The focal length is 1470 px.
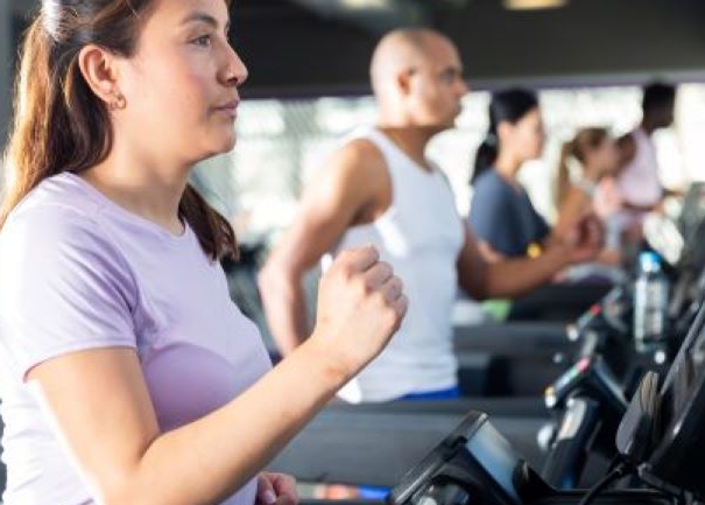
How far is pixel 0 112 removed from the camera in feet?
9.80

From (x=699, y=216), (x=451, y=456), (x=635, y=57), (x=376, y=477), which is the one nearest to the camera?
(x=451, y=456)

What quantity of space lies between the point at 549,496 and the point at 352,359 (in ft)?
0.70

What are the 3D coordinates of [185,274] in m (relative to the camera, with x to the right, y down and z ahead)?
(-0.15, 0.02, 1.35)

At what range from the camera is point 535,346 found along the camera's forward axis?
447 cm

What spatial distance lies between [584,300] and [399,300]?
15.7 feet

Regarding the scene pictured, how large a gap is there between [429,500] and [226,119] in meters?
0.42

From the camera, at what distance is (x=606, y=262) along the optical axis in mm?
6097

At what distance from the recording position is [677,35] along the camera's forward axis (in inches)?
427

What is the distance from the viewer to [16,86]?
1.52 metres

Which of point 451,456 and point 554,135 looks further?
point 554,135

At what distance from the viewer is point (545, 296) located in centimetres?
582

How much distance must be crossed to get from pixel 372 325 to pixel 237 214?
11158 millimetres

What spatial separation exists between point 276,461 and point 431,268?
1.80 feet

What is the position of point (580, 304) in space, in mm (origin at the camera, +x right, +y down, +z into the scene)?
(903, 207, 5801)

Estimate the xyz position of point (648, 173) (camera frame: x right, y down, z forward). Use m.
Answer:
(1.29, -0.35, 6.40)

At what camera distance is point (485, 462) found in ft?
3.71

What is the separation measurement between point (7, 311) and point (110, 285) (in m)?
0.09

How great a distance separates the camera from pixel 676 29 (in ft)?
35.6

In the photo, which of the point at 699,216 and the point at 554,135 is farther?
the point at 554,135

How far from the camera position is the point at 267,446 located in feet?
3.72

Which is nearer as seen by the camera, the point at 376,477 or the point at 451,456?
the point at 451,456

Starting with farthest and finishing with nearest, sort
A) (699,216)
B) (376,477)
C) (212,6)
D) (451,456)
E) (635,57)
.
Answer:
(635,57) → (699,216) → (376,477) → (212,6) → (451,456)
